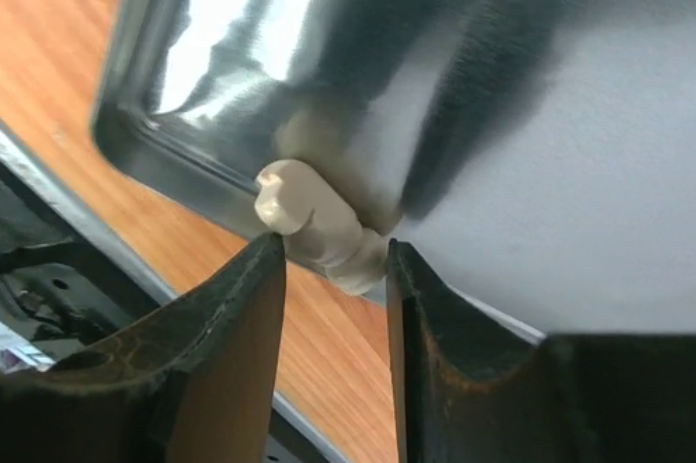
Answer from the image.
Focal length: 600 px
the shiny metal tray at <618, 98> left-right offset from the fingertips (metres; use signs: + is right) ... 0.056
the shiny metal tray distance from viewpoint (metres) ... 0.115
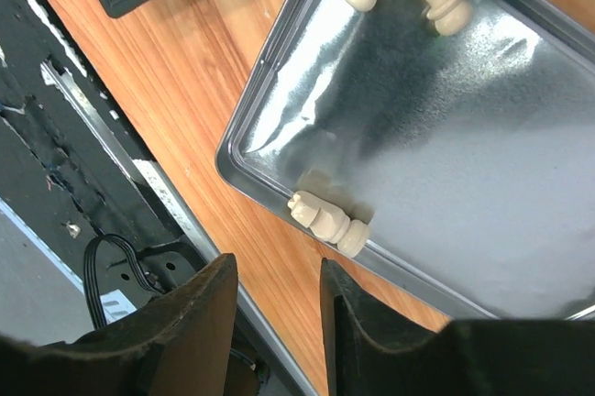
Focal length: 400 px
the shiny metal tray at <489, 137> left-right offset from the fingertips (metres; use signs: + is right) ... 0.081
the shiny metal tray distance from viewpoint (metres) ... 0.150
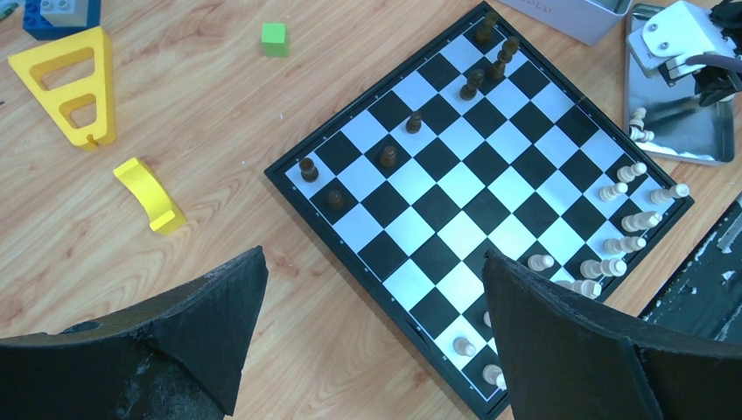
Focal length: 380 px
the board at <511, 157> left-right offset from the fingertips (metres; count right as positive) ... 0.139
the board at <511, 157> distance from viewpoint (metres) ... 0.390
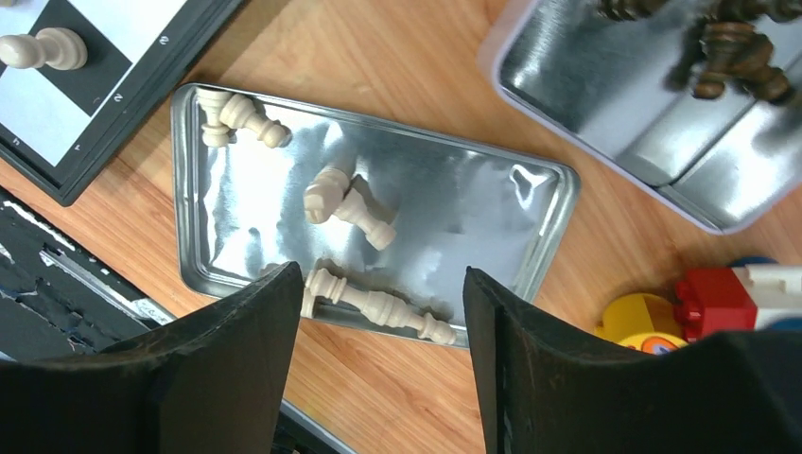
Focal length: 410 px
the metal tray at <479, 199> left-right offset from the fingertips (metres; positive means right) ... 0.048
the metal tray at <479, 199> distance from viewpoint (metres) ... 0.206
